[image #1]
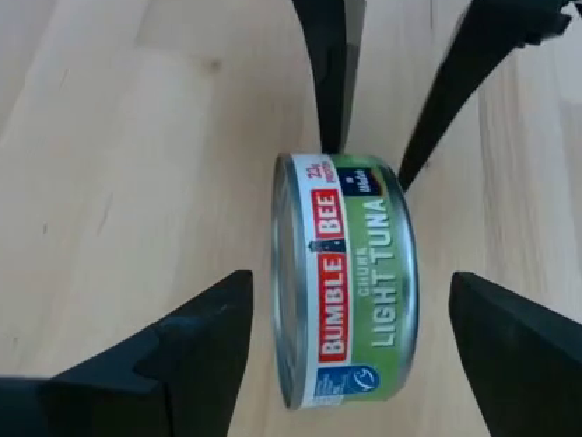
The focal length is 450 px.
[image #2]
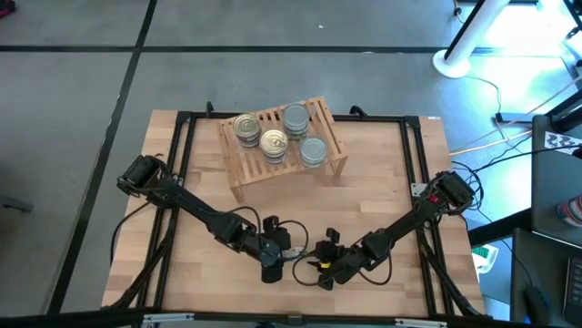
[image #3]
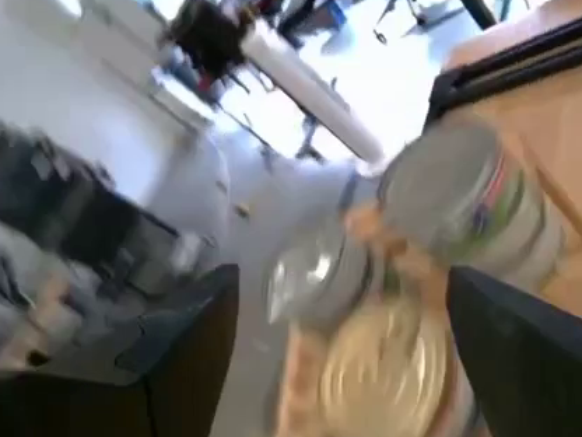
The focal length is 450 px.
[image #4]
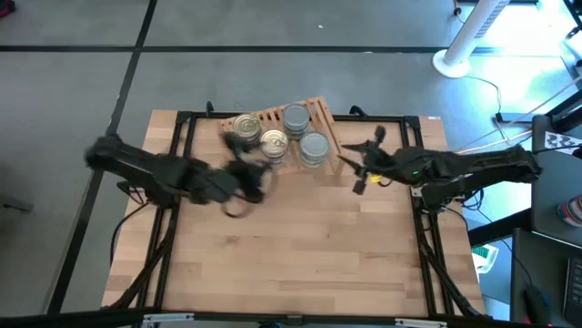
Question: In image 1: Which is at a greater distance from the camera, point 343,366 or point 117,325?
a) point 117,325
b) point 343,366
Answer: a

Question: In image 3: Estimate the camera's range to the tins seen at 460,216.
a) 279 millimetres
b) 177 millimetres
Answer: a

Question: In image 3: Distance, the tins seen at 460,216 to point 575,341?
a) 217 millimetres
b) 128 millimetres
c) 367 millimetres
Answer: a

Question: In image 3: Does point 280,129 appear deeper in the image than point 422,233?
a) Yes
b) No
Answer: a

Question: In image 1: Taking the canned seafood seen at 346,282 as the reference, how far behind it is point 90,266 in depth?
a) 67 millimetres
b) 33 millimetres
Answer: a

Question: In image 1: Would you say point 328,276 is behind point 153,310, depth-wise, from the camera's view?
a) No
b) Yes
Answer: a

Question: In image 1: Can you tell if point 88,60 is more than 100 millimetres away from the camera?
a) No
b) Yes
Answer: b

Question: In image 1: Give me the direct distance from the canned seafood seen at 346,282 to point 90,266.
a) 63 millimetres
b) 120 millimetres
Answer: b

